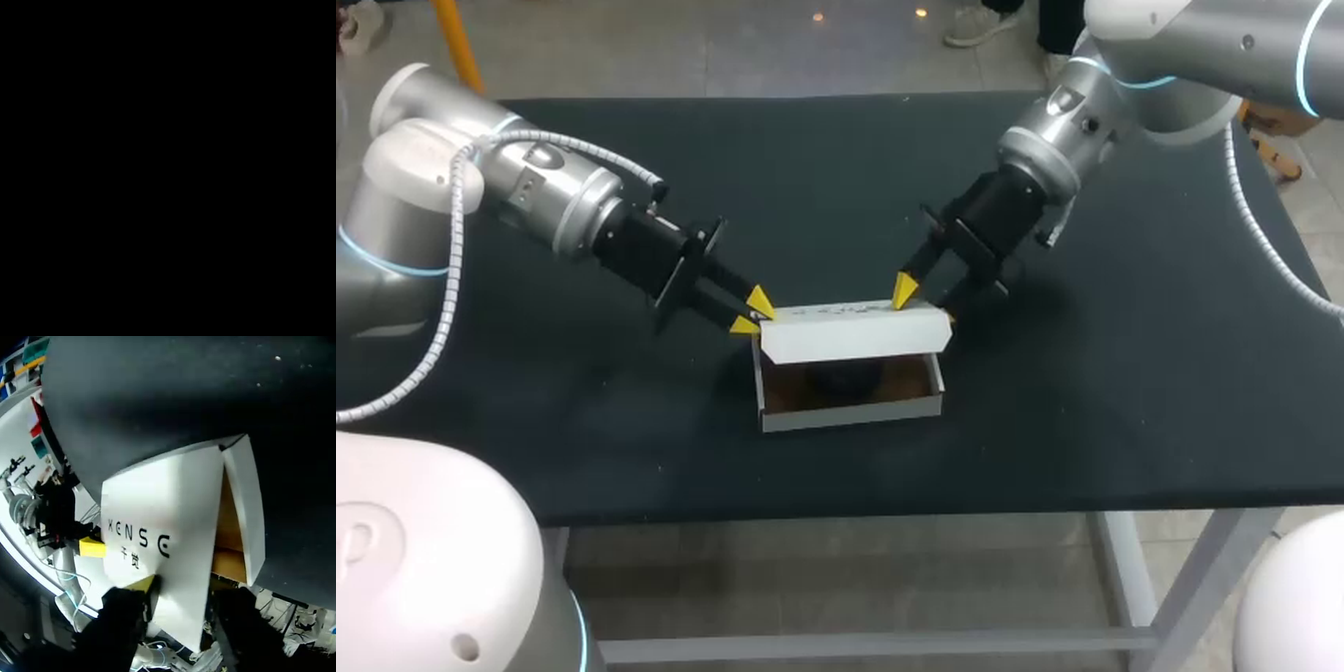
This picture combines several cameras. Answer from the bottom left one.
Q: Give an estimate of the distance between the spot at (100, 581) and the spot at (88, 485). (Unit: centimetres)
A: 283.2
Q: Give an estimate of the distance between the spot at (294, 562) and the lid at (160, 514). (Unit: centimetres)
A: 15.0
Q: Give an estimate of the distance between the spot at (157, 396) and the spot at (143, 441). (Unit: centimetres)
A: 6.1
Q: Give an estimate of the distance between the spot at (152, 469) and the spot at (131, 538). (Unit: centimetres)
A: 7.1
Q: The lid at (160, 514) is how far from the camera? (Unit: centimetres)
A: 11.2
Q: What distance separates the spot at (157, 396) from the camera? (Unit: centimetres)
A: 10.9
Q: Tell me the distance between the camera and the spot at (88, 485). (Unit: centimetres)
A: 55.8
